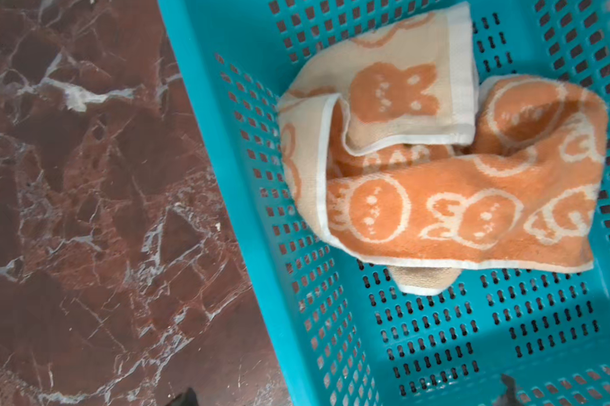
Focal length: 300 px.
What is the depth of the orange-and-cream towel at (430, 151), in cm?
19.2
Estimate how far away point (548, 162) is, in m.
0.191
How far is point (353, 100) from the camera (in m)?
0.212
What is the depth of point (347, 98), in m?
0.214
